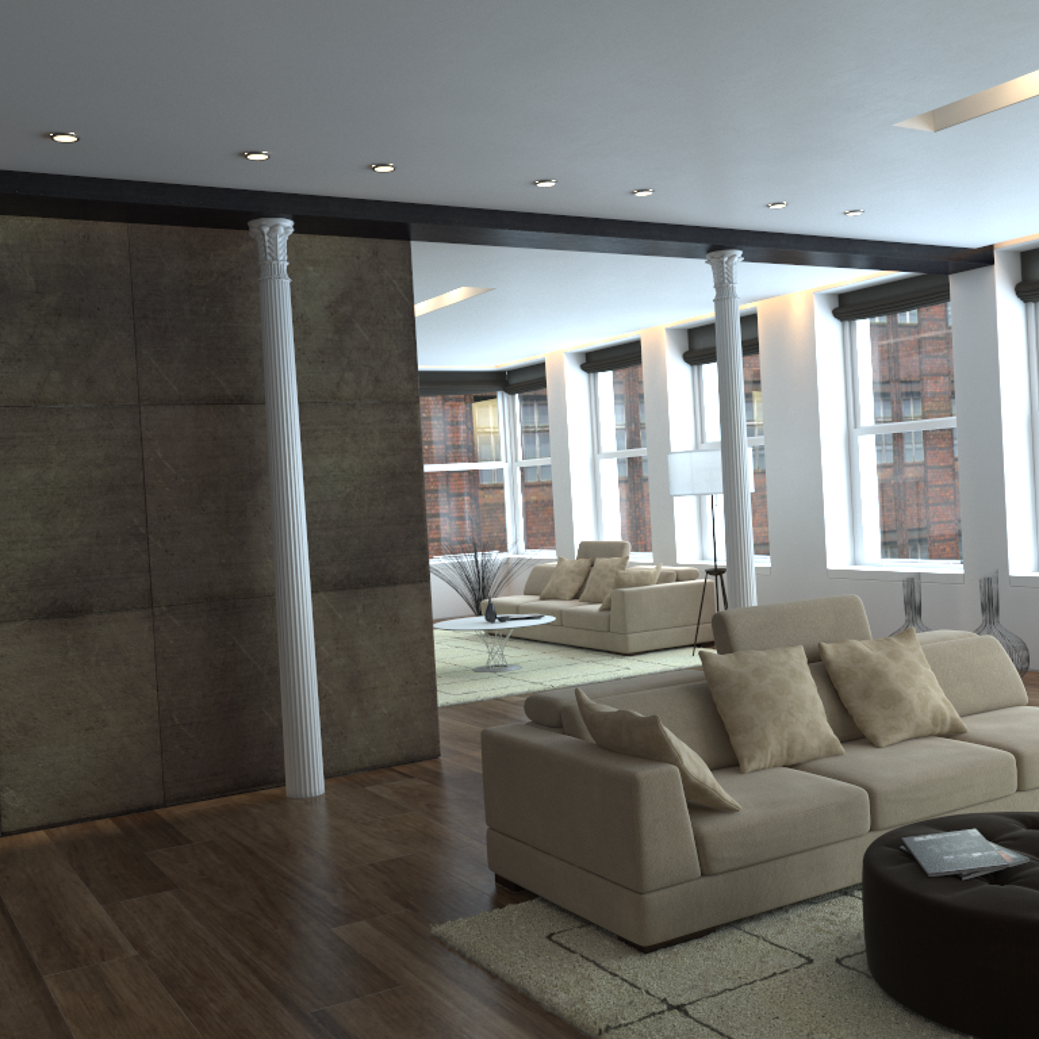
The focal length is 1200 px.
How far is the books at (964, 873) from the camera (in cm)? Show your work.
Endpoints: (906, 851), (1021, 854)
Actual size ≈ 32.9 cm
Size in pixels = √((1021 - 906)² + (854 - 851)²) = 115 px
Distance from the camera = focal length · actual size / size in pixels = 1200 · 32.9 / 115 = 343.3 cm
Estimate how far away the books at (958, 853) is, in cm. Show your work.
Endpoints: (921, 866), (1015, 854)
Actual size ≈ 27.0 cm
Size in pixels = √((1015 - 921)² + (866 - 854)²) = 95 px
Distance from the camera = focal length · actual size / size in pixels = 1200 · 27.0 / 95 = 341.1 cm
